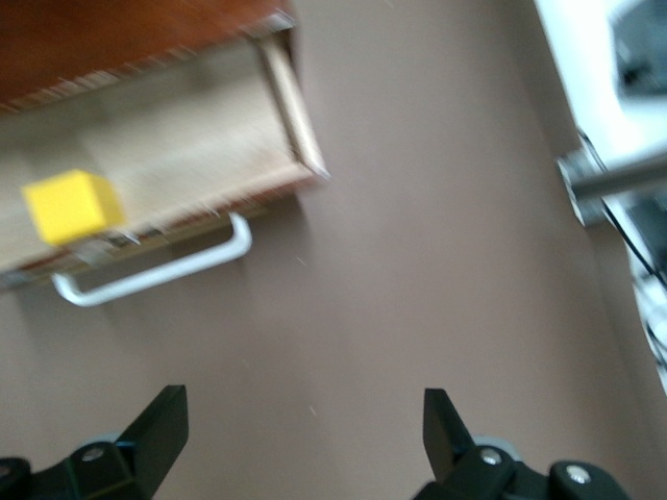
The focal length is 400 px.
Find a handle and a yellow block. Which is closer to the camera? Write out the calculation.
Handle: at (237, 247), depth ≈ 36.5 cm
Yellow block: at (73, 205), depth ≈ 32.4 cm
Depths: 32.4 < 36.5
Answer: yellow block
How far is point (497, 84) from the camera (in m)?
0.532
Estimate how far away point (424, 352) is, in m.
0.521
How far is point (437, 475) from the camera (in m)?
0.126
